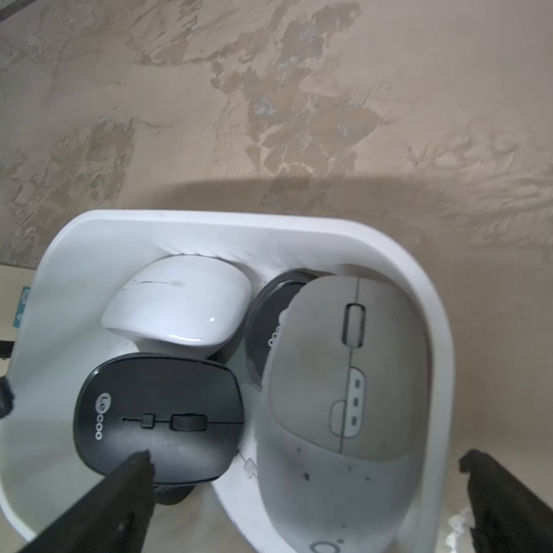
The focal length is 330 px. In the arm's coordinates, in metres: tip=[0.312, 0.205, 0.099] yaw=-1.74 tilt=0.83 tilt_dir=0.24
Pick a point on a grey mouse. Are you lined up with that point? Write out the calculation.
Grey mouse: at (343, 403)
Going straight down, the gripper lands at: (333, 462)
Error right in the image ≈ 0.004 m
Error up in the image ≈ 0.018 m
Image right, in the arm's axes = (cos(yaw), sin(yaw)) = (cos(-1.74), sin(-1.74)) = (-0.168, -0.986)
Image up, in the arm's axes = (-sin(yaw), cos(yaw)) = (0.986, -0.168)
Move = error right × image right + error up × image up = 0.004 × (-0.168, -0.986) + 0.018 × (0.986, -0.168) = (0.017, -0.007) m
Target = tip + move = (0.312, 0.205) + (0.017, -0.007) = (0.329, 0.198) m
Length of the move = √(0.017² + (-0.007)²) = 0.018 m
Lined up (within 0.02 m)? 0.018 < 0.02, so yes
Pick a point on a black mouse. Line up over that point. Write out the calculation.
Black mouse: at (156, 413)
Going straight down, the gripper lands at: (333, 462)
Error right in the image ≈ -0.092 m
Error up in the image ≈ 0.011 m
Image right, in the arm's axes = (cos(yaw), sin(yaw)) = (cos(-1.74), sin(-1.74)) = (-0.168, -0.986)
Image up, in the arm's axes = (-sin(yaw), cos(yaw)) = (0.986, -0.168)
Move = error right × image right + error up × image up = -0.092 × (-0.168, -0.986) + 0.011 × (0.986, -0.168) = (0.026, 0.089) m
Target = tip + move = (0.312, 0.205) + (0.026, 0.089) = (0.338, 0.294) m
Length of the move = √(0.026² + 0.089²) = 0.093 m
Lined up before moving (within 0.02 m)? 0.093 ≥ 0.02, so no
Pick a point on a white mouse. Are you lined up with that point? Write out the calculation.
White mouse: at (175, 302)
Going straight down, the gripper lands at: (333, 462)
Error right in the image ≈ -0.103 m
Error up in the image ≈ 0.067 m
Image right, in the arm's axes = (cos(yaw), sin(yaw)) = (cos(-1.74), sin(-1.74)) = (-0.168, -0.986)
Image up, in the arm's axes = (-sin(yaw), cos(yaw)) = (0.986, -0.168)
Move = error right × image right + error up × image up = -0.103 × (-0.168, -0.986) + 0.067 × (0.986, -0.168) = (0.083, 0.090) m
Target = tip + move = (0.312, 0.205) + (0.083, 0.090) = (0.395, 0.295) m
Length of the move = √(0.083² + 0.090²) = 0.122 m
Lined up (within 0.02 m)? 0.122 ≥ 0.02, so no
